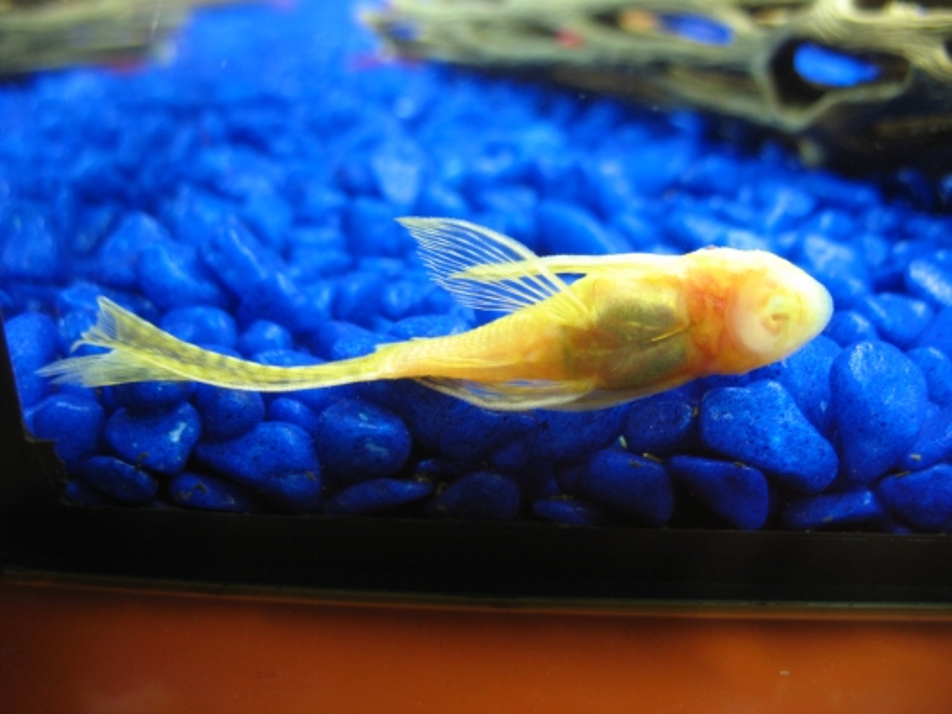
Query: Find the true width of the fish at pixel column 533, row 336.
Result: 13 mm
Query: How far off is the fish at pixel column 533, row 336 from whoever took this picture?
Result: 64 mm
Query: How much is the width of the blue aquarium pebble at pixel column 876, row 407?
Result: 7 mm
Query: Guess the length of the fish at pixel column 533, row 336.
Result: 61 mm
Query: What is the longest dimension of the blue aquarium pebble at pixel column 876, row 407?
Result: 11 mm
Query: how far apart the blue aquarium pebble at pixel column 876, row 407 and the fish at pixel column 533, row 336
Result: 28 mm
